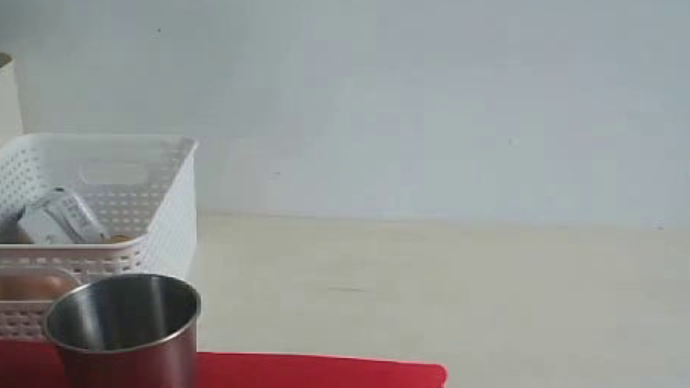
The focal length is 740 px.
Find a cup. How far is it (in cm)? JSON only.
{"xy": [122, 331], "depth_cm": 41.6}
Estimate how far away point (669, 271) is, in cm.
62.0
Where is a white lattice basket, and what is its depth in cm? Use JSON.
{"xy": [135, 179], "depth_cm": 62.8}
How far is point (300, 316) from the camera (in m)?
0.543
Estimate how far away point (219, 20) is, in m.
0.609
